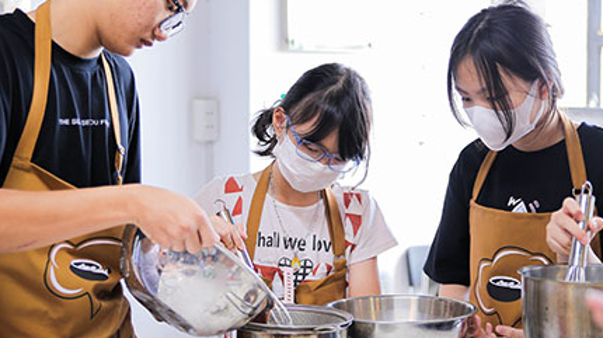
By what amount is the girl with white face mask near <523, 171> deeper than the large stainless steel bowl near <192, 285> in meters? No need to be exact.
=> The extra depth of the girl with white face mask near <523, 171> over the large stainless steel bowl near <192, 285> is 0.5 metres.
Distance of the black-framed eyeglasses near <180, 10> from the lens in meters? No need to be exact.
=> From the viewpoint of this photo, the black-framed eyeglasses near <180, 10> is 1.8 metres away.
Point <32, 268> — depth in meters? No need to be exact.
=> In this image, the depth of point <32, 268> is roughly 1.8 metres.
